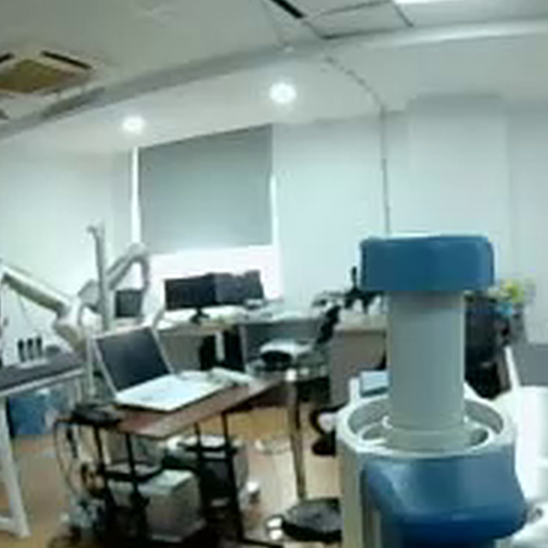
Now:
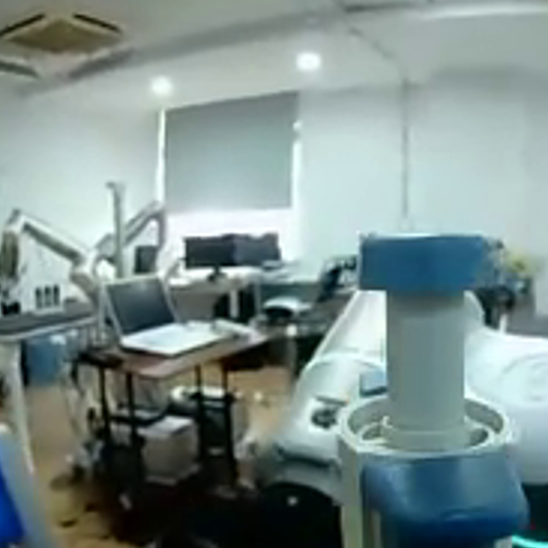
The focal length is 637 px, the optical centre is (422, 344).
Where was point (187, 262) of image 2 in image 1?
[168, 304]
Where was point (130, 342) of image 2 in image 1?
[125, 399]
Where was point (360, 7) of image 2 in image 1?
[337, 34]
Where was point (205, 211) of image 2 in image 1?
[183, 250]
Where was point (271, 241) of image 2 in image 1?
[253, 278]
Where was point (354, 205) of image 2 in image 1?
[336, 238]
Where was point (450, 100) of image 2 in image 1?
[429, 126]
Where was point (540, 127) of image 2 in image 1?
[522, 148]
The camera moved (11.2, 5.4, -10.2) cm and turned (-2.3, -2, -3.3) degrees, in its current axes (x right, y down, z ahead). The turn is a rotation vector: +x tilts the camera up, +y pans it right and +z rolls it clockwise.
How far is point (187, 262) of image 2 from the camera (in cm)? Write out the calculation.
Same point in image 1: (168, 304)
Lens distortion: too large to triangulate
Depth ≈ 606.2 cm
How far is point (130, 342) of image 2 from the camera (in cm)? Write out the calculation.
Same point in image 1: (125, 399)
Lens distortion: too large to triangulate
Depth ≈ 217.6 cm
